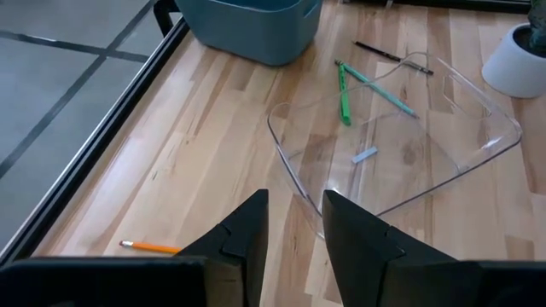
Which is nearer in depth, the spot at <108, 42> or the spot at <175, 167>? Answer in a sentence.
Between the spot at <108, 42> and the spot at <175, 167>, the one closer to the camera is the spot at <175, 167>.
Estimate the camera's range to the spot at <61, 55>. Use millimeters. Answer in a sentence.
The distance between the lens and the spot at <61, 55> is 2087 mm.
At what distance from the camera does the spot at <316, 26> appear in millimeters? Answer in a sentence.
From the viewpoint of this photo, the spot at <316, 26> is 528 mm away.
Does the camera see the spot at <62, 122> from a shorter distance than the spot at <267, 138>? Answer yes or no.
no
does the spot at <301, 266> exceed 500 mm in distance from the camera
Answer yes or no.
no
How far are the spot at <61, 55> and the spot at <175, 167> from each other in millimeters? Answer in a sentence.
Measured point to point, the spot at <61, 55> and the spot at <175, 167> are 2354 mm apart.
